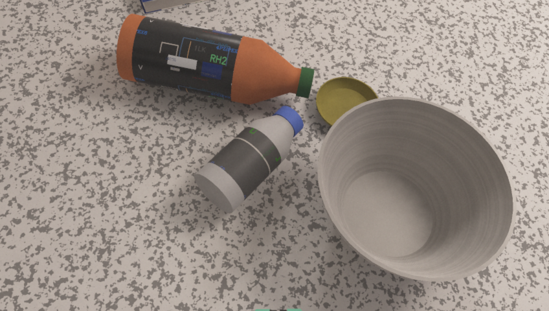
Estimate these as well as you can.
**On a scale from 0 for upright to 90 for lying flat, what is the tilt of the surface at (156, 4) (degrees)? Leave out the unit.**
0

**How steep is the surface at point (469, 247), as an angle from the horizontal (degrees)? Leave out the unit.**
64

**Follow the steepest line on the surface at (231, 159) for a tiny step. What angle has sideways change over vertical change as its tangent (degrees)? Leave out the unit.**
81

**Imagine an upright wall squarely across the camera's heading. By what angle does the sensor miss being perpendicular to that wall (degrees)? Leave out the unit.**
29

